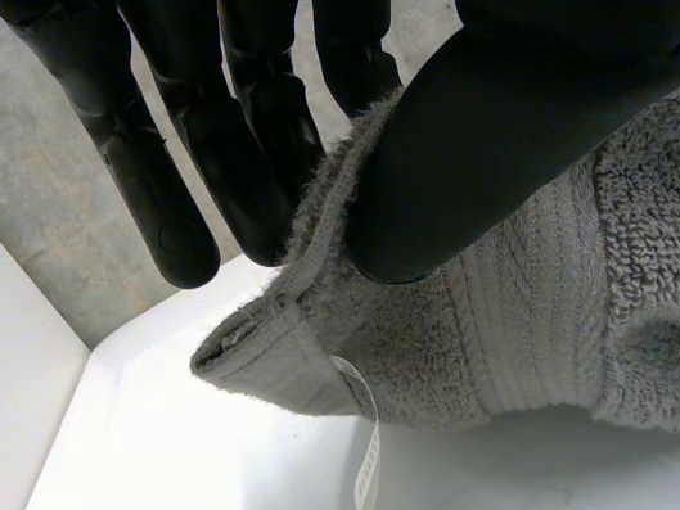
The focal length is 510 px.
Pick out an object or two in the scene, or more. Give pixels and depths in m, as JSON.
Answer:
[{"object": "white label", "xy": [366, 483], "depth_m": 0.228}]

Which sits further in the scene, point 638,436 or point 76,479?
point 76,479

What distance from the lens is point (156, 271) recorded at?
681 millimetres

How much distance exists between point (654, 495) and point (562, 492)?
0.095ft

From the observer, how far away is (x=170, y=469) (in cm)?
31.8

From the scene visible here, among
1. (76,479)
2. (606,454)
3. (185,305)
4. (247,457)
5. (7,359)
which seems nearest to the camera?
(606,454)

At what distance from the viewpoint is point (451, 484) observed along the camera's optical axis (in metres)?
0.206

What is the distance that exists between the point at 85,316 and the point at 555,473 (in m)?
0.641

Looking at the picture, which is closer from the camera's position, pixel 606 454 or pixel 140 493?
pixel 606 454

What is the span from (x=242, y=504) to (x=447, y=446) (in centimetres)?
11.4

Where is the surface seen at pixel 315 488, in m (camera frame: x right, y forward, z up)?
(-0.012, 0.242, -0.114)

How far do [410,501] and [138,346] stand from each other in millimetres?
447

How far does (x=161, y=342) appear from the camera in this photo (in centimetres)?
54.1

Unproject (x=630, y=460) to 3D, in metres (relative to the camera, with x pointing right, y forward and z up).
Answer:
(0.105, 0.180, -0.074)

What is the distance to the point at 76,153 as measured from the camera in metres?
0.620

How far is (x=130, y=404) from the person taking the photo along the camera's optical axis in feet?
1.441

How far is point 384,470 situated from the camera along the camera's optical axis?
23.1 centimetres

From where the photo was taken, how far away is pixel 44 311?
609 millimetres
